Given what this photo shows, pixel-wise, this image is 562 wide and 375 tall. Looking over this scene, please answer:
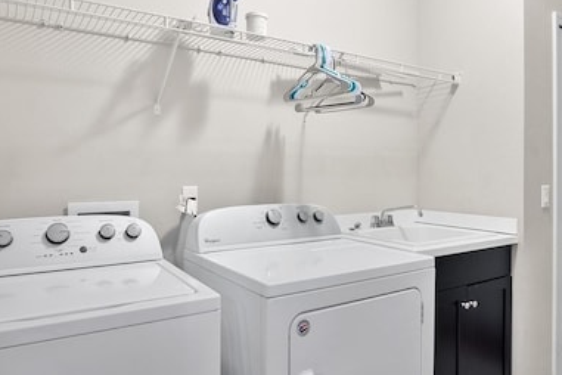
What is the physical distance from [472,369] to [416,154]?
4.18 ft

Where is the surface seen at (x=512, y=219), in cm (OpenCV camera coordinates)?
(122, 16, 234)

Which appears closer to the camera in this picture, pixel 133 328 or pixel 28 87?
pixel 133 328

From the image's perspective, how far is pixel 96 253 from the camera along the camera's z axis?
1.57m

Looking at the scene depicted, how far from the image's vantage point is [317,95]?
2.12m

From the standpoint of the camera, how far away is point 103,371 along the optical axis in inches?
41.7

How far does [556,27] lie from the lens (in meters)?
2.45

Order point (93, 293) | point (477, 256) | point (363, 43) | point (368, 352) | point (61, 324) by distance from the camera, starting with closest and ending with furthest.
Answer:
point (61, 324)
point (93, 293)
point (368, 352)
point (477, 256)
point (363, 43)

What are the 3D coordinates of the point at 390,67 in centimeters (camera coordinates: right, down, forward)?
(67, -73, 268)

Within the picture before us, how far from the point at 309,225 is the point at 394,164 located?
89 cm

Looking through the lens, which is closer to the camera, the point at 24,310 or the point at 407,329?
the point at 24,310

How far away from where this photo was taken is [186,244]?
187 centimetres

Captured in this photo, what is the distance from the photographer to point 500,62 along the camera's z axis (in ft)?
7.84

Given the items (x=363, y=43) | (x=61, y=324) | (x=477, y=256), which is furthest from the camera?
(x=363, y=43)

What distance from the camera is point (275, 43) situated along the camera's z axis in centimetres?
218

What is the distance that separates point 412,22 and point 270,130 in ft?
4.31

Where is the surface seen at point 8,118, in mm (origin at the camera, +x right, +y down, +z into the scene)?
(-976, -249, 1631)

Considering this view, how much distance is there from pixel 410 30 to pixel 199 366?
2.42 m

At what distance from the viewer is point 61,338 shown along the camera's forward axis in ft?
3.34

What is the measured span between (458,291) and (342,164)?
87cm

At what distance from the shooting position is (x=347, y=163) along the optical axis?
8.21 feet

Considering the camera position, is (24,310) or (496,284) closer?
(24,310)

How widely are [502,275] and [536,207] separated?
1.36 ft
